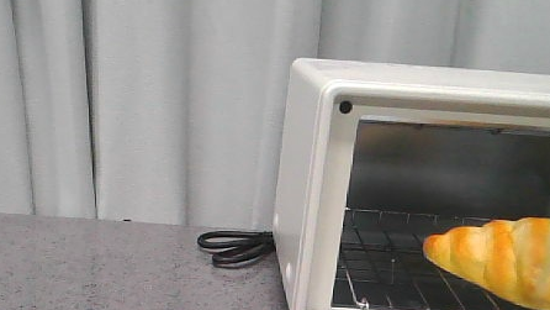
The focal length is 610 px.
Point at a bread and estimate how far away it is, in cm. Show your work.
Position in the image: (541, 266)
Endpoints: (516, 303), (532, 217)
Span in the image = √((532 - 516)² + (303 - 217)²) = 87 px
Actual span ≈ 5.8 cm
Distance = focal length × actual span / span in the image = 610 × 5.8 / 87 = 40.7 cm
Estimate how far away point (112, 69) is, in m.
0.653
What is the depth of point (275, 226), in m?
0.587
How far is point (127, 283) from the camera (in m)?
0.561
